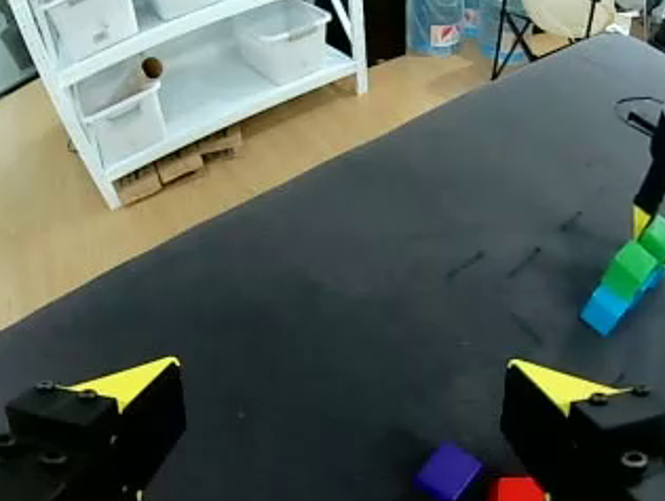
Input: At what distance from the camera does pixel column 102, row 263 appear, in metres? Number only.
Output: 1.36
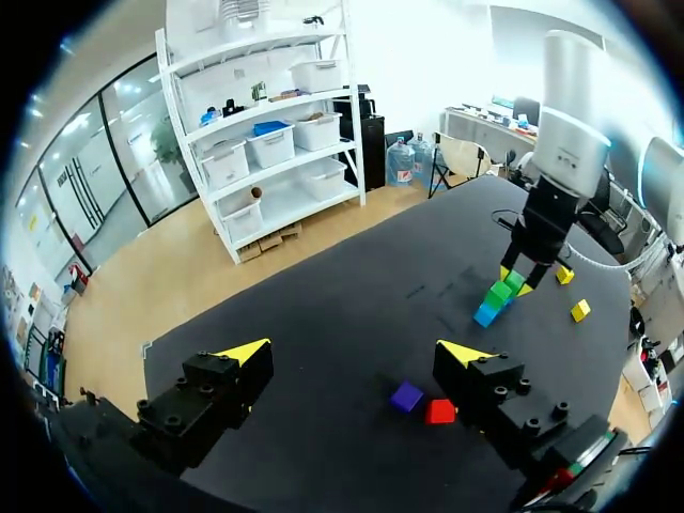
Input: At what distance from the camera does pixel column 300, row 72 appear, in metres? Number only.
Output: 1.00
